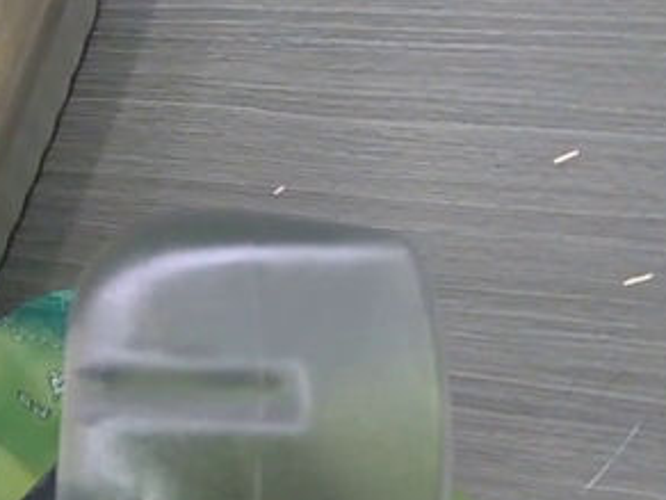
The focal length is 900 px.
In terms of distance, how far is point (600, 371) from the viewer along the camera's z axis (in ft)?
1.071

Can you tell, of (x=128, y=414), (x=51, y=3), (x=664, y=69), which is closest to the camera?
(x=128, y=414)

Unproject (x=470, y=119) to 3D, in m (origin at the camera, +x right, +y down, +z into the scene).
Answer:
(0.051, -0.048, 0.359)

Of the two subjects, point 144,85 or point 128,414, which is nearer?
point 128,414

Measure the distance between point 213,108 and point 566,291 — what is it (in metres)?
0.156

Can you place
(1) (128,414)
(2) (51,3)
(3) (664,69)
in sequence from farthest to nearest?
1. (3) (664,69)
2. (2) (51,3)
3. (1) (128,414)

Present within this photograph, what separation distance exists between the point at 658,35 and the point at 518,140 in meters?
0.062

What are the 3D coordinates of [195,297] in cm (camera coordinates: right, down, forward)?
(-1.1, 0.4, 7.2)

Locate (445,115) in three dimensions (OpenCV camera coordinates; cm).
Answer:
(4.2, -5.0, 36.1)

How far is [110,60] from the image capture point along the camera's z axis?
38.7 cm

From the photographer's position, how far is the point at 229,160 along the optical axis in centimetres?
36.7

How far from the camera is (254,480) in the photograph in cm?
7.0

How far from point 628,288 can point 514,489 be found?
0.081m

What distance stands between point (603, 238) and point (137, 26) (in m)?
0.208

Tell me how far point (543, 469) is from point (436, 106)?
0.142 meters

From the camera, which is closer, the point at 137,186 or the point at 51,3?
the point at 51,3

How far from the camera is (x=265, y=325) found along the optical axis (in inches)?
2.86

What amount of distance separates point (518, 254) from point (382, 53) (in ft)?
0.320

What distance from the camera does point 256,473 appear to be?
0.230ft

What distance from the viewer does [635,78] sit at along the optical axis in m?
0.356

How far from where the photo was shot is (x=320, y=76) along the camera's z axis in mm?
373

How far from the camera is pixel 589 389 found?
0.325 metres
